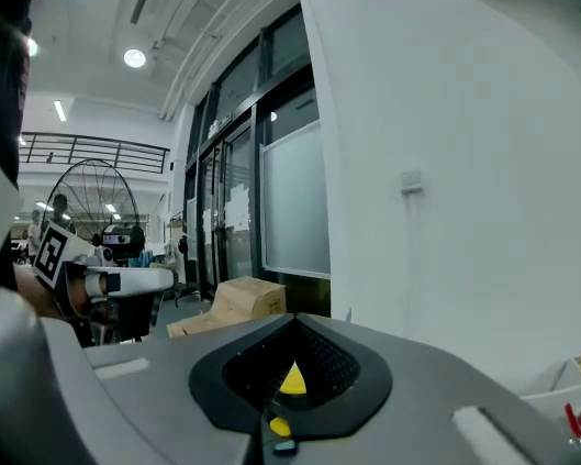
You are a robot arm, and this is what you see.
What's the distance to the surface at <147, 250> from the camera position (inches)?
101.5
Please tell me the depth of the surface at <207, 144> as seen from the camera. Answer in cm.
232.6
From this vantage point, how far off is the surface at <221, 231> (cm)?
206.0
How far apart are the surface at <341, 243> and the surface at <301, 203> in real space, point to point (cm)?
65.9
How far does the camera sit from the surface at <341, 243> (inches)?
27.8
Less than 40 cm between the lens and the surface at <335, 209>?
no
